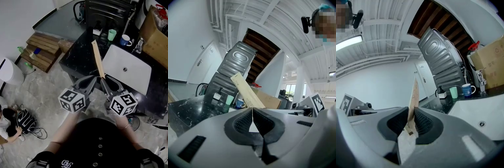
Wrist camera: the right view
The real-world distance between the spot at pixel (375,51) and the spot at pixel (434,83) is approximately 332 cm.
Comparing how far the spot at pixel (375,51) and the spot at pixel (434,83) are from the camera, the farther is the spot at pixel (434,83).
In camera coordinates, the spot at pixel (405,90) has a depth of 202 cm.
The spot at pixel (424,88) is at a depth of 254 cm.
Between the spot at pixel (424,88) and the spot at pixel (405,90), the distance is 99 cm.
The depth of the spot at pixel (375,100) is 131 cm.
